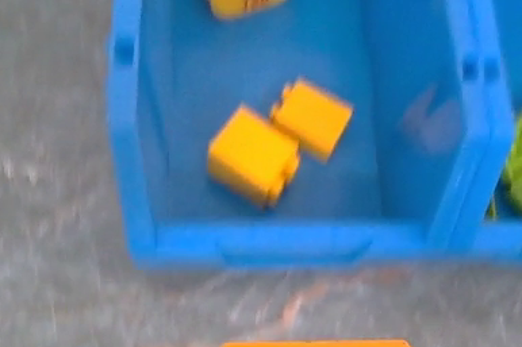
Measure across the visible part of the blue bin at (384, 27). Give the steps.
Actual span ≈ 16.0 cm
Edges: (108, 90), (502, 90)
Apparent span = 502 - 108 = 394 px
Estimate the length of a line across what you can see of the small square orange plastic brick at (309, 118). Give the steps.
Actual span ≈ 4.1 cm
Edges: (281, 102), (341, 136)
Apparent span = √((341 - 281)² + (136 - 102)²) = 69 px
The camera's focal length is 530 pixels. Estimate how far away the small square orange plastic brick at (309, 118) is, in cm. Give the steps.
Depth = focal length × actual span / apparent span = 530 × 4.1 / 69 = 31.5 cm
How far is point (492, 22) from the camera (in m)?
0.237
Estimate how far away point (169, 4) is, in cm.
32.2
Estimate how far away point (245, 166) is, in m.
0.280
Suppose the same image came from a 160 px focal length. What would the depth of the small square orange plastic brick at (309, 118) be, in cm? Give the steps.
Depth = focal length × actual span / apparent span = 160 × 4.1 / 69 = 9.5 cm
